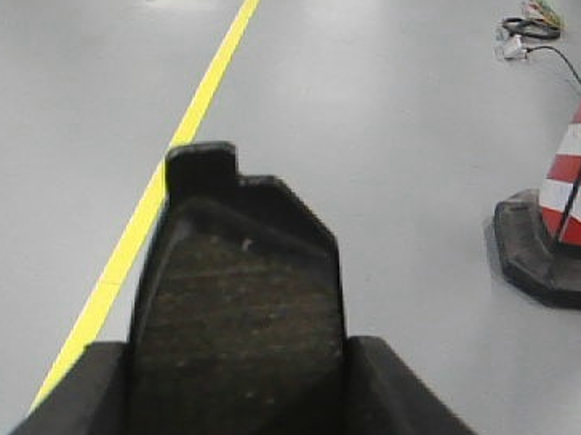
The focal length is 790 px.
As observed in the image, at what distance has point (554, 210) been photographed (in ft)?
5.592

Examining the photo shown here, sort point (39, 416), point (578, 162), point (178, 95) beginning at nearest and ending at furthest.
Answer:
point (39, 416), point (578, 162), point (178, 95)

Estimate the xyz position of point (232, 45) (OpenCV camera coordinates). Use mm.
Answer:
(-200, -598, 2718)

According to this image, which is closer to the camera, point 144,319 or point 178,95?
point 144,319

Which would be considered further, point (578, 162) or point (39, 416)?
point (578, 162)

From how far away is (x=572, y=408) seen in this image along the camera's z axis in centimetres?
145.9

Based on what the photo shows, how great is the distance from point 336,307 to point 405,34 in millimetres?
2817

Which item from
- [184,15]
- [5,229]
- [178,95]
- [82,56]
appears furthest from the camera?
[184,15]

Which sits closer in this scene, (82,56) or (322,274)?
(322,274)

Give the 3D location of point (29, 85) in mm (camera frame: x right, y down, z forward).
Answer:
(-820, -416, 2430)

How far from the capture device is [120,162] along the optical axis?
2.069m

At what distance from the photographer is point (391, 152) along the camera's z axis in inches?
85.06

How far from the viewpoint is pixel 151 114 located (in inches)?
90.35

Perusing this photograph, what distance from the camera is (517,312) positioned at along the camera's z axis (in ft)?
5.432

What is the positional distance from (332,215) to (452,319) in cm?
41.0

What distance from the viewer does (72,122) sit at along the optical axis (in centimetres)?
223.8

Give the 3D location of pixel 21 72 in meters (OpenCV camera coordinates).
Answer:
(-0.871, -0.470, 2.503)

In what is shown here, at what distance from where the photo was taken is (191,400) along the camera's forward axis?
0.112 m

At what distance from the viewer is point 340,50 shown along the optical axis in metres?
2.699

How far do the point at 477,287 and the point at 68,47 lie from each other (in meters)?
1.678

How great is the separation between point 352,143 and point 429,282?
1.958 feet

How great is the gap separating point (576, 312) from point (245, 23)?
1.690m

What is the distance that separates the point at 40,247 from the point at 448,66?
148.5cm
